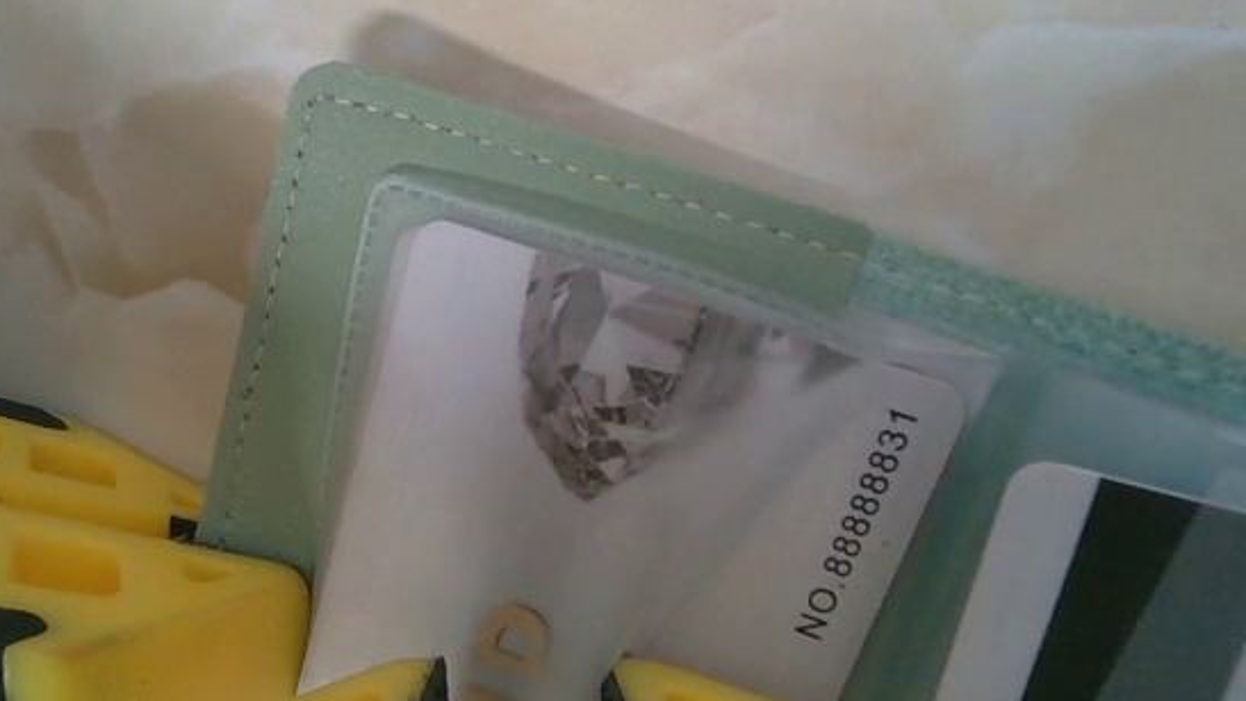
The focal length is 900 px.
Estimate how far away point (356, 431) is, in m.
0.097
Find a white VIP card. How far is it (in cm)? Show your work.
Location: (604, 467)
Endpoints: (337, 523), (842, 686)
Size in the image = sqrt((842 - 337)^2 + (686 - 523)^2) = 531 px
Actual size ≈ 5.5 cm
Distance = focal length * actual size / size in the image = 900 * 5.5 / 531 = 9.3 cm
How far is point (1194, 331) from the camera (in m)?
0.077
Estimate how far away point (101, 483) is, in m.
0.108
